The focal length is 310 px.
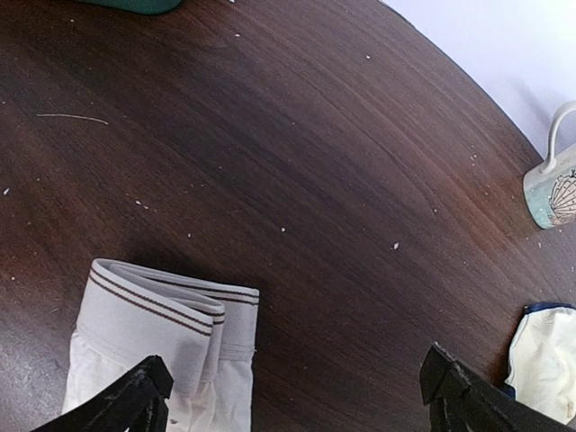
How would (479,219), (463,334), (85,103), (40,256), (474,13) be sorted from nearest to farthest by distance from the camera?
(40,256), (85,103), (463,334), (479,219), (474,13)

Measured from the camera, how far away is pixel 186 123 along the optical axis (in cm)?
17.5

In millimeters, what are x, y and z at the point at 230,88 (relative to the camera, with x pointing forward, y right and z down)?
(194, -42, -85)

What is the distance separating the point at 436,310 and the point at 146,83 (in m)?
0.253

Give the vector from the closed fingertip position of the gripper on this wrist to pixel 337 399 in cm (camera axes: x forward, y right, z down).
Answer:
(6.0, 2.4, 5.2)

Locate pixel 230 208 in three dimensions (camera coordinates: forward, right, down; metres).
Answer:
(0.168, -0.034, -0.003)

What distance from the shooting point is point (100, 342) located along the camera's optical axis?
100 millimetres

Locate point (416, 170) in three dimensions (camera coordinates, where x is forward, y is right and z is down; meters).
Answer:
(0.227, 0.098, -0.034)

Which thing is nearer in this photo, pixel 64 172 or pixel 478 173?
pixel 64 172

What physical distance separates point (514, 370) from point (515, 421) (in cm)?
21.8

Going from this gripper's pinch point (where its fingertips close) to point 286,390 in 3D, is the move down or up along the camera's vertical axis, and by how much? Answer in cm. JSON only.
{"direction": "down", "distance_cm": 4.1}

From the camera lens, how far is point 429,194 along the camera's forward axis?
8.80 inches

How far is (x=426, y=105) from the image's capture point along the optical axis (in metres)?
0.262

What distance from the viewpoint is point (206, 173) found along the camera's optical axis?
0.170 m

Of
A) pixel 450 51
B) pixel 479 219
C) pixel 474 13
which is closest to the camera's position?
pixel 479 219

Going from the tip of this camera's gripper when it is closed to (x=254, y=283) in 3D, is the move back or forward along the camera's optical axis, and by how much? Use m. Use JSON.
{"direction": "forward", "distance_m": 0.068}

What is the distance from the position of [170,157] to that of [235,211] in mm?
50

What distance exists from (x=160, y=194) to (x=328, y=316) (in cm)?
11.6

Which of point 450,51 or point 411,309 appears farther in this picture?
point 450,51

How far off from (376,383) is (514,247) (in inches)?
7.94

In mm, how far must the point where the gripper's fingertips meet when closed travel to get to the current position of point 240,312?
51

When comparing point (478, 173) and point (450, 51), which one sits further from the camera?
point (450, 51)

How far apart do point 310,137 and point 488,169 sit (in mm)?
200

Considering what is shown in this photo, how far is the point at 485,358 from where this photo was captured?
196 millimetres

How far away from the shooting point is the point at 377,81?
0.810ft

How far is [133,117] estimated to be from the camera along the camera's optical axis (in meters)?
0.165

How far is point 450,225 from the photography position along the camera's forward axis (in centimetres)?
22.2
